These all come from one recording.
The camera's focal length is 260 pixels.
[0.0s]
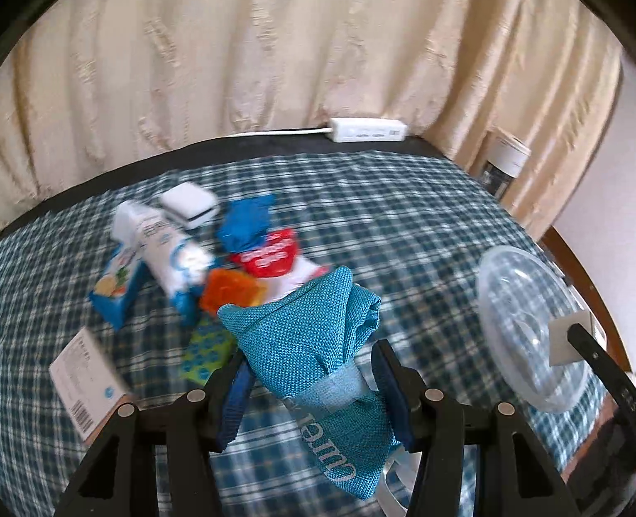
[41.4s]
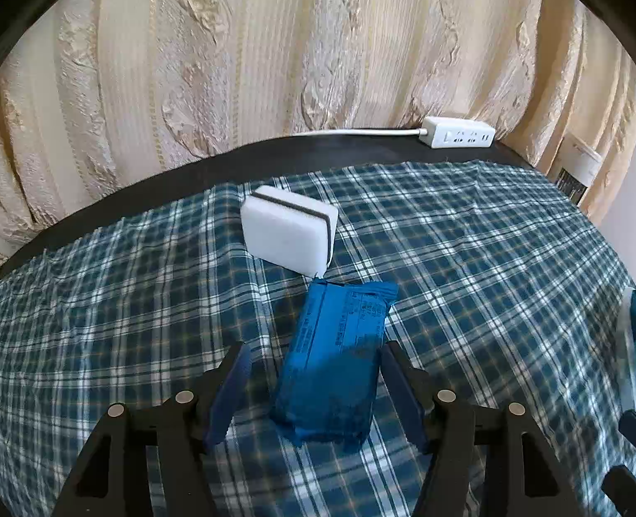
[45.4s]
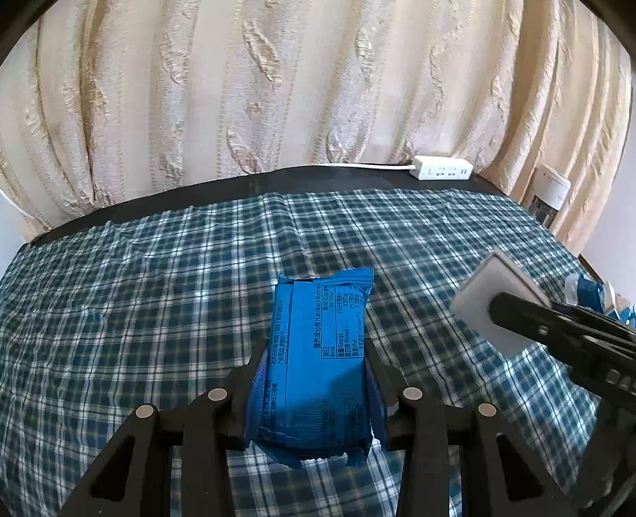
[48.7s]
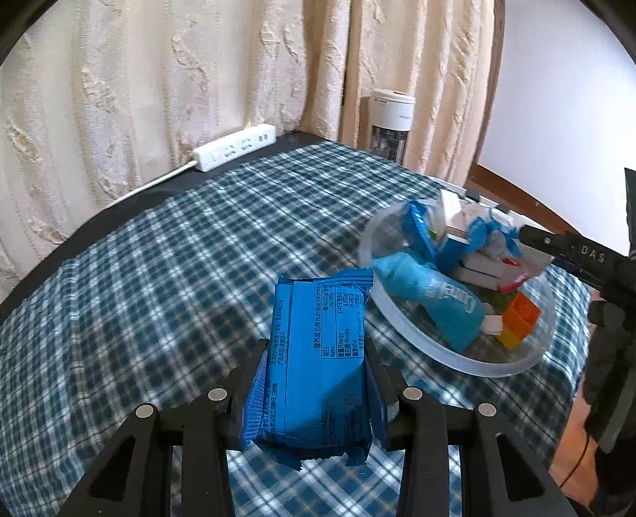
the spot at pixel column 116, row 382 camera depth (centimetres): 15.7
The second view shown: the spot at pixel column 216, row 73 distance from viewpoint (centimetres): 21.5
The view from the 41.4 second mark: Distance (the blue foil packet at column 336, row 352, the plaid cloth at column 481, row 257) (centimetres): 16.1
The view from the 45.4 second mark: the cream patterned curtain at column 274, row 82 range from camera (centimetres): 32.2
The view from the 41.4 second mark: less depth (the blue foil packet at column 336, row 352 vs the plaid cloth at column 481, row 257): blue foil packet
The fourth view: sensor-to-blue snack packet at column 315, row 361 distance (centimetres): 10.0
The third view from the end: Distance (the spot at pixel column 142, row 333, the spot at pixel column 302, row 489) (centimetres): 14.2
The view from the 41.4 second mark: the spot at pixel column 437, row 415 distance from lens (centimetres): 6.4
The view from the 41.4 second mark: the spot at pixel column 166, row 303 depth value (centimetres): 15.9
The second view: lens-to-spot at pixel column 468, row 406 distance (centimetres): 6.2
